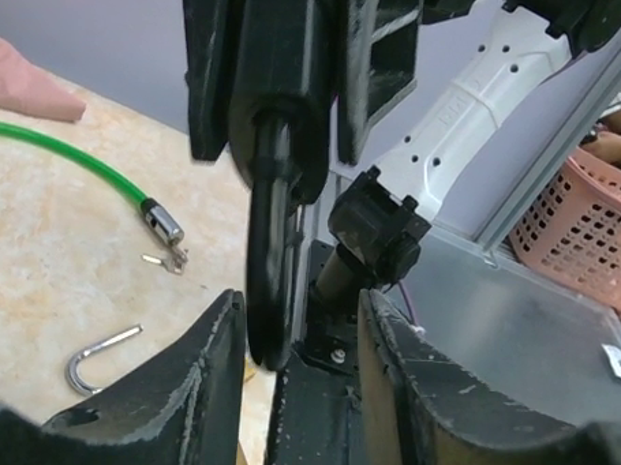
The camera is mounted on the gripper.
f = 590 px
which of the spot at (587, 353) and the spot at (228, 308) does the camera see from farther away
Answer in JSON.
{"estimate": "spot at (587, 353)"}
Give the range difference of the spot at (14, 263) relative to the spot at (328, 36). In cm, please. Answer in JSON.
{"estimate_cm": 33.3}
Along the viewing direction, how far away is the spot at (616, 235) in cm? Answer in JSON.
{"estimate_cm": 87.5}
Compare the depth of the spot at (199, 30) and the spot at (124, 105). Which is farther? Answer in JSON.
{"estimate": "spot at (124, 105)"}
How far off is the spot at (124, 105) from the spot at (199, 30) in cm? Answer in JSON.
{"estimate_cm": 75.3}
